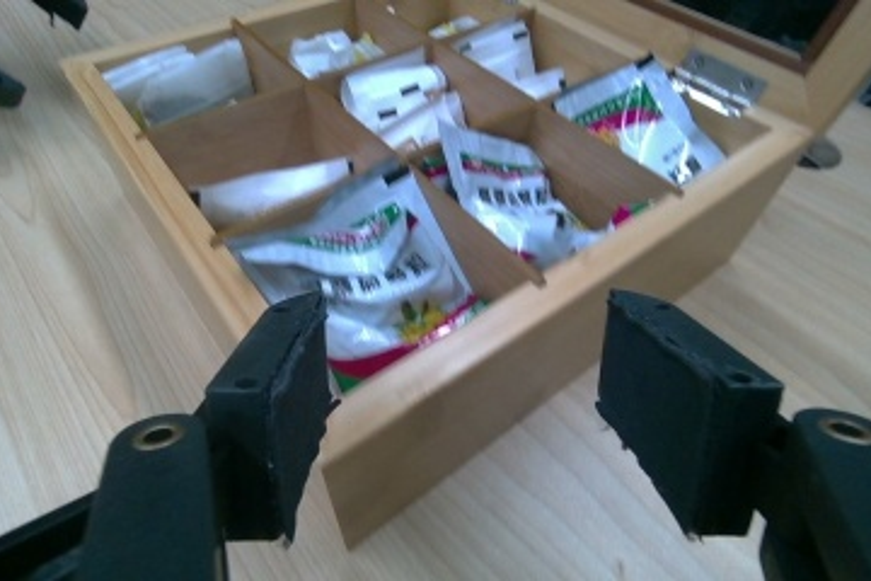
Depth-wise, which is further back, the wooden box @ column 429, row 410 or the hinge @ column 724, row 88? -> The hinge is the farther one.
The wooden box @ column 429, row 410 from the hinge @ column 724, row 88, distance? -> 0.202 metres or so.
How wide does the hinge @ column 724, row 88 measure? -> Looks like 0.020 metres.
Tell me how far into the scene the lid @ column 814, row 76 sits, measured from the camera. -> The depth is 0.208 metres.
Looking at this picture, how long is the hinge @ column 724, row 88? -> around 0.037 metres
